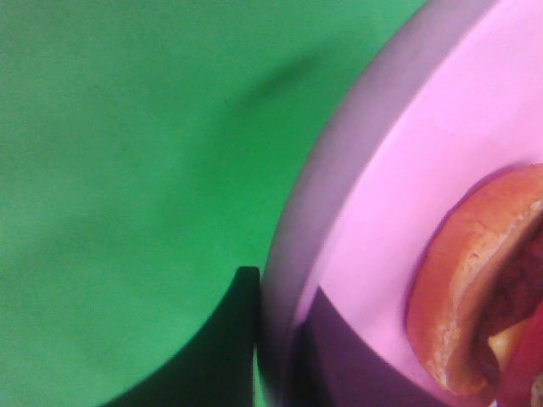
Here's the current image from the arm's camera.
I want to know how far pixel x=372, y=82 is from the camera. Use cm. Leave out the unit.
8.2
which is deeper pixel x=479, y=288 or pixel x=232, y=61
pixel x=232, y=61
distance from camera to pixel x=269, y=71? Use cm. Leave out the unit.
25.8
